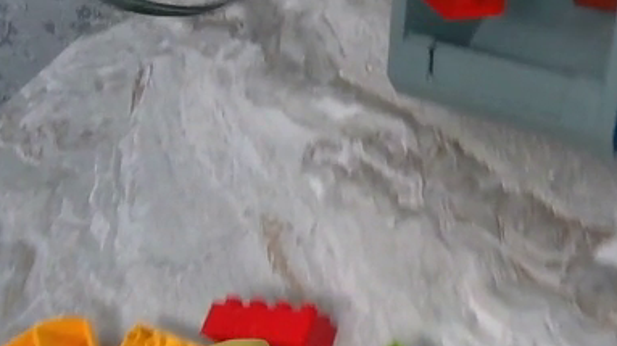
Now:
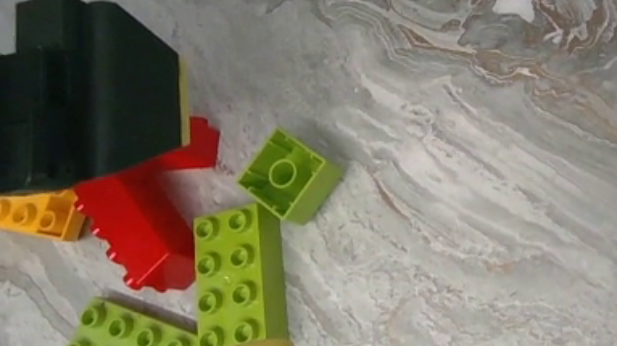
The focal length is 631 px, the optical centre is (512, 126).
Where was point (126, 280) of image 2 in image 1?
out of view
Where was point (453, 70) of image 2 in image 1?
[552, 306]
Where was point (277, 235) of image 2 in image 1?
out of view
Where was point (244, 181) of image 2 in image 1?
out of view
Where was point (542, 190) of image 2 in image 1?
out of view
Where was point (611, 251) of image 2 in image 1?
out of view
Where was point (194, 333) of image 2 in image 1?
out of view
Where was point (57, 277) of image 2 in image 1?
out of view
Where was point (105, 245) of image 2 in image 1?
out of view
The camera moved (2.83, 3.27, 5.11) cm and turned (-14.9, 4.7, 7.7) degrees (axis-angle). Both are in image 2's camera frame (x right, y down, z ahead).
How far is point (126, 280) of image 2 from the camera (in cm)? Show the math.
Same point in image 1: out of view, so can't triangulate
Depth ≈ 27.1 cm
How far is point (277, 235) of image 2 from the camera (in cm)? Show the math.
Same point in image 1: out of view, so can't triangulate
Depth ≈ 29.0 cm
